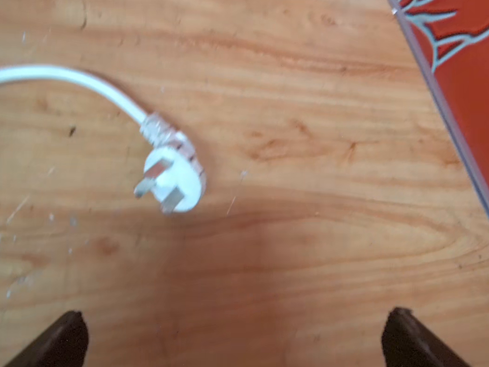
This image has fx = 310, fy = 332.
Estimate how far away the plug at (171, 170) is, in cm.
15.9
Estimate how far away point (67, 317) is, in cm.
8.7
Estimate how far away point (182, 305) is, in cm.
14.9
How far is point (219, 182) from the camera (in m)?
0.184
